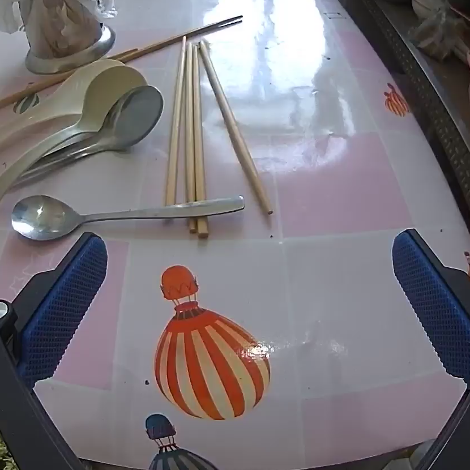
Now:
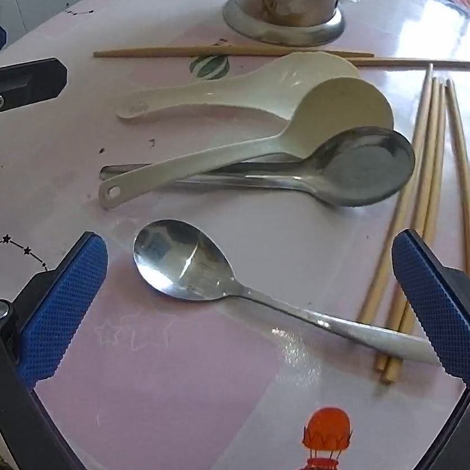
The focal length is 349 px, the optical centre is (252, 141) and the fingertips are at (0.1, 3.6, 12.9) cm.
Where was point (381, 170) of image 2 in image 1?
[143, 113]
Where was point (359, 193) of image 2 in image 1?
[136, 133]
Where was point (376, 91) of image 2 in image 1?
[130, 68]
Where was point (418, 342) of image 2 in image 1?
[214, 202]
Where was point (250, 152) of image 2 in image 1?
[60, 139]
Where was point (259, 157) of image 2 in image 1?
[67, 140]
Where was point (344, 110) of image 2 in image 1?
[112, 89]
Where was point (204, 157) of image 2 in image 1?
[32, 153]
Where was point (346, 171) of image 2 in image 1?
[124, 124]
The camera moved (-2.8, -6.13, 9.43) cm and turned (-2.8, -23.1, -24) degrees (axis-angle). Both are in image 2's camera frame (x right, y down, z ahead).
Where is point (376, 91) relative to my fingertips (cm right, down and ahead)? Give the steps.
Same point in image 1: (130, 68)
Lens distortion: too large to triangulate
Depth by eye: about 19.9 cm
Right of the camera: about 7.5 cm
Down from the camera: about -3.0 cm
Offset = (right, down, depth) - fingertips = (7.5, -3.0, 19.9) - (0.1, 3.6, 12.9) = (7.4, -6.6, 7.0) cm
Is that point where the fingertips would close? no
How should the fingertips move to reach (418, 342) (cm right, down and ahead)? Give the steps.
Same point in image 1: (214, 202)
Lens distortion: too large to triangulate
Depth by eye: about 13.2 cm
Right of the camera: about 7.9 cm
Down from the camera: about 9.6 cm
Offset = (right, down, depth) - fingertips = (7.9, 9.6, 13.2) - (0.1, 3.6, 12.9) = (7.8, 6.0, 0.3) cm
Is that point where the fingertips would close? no
